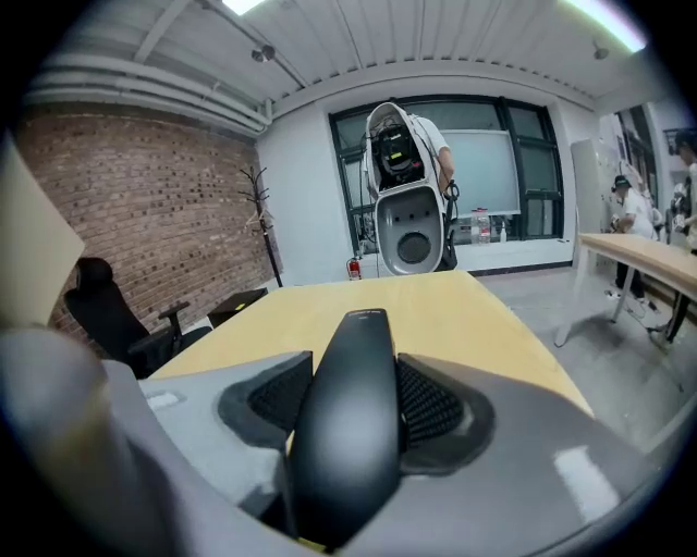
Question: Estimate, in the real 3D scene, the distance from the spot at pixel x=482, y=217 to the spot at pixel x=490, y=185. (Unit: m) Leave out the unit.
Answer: 0.57

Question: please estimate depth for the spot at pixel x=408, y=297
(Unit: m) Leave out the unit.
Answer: 0.32

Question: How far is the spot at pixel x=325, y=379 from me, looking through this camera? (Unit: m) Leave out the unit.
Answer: 0.09

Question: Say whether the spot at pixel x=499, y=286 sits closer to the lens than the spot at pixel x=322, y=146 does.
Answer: Yes.

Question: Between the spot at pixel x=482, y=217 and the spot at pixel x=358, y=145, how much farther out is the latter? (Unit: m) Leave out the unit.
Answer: 0.26

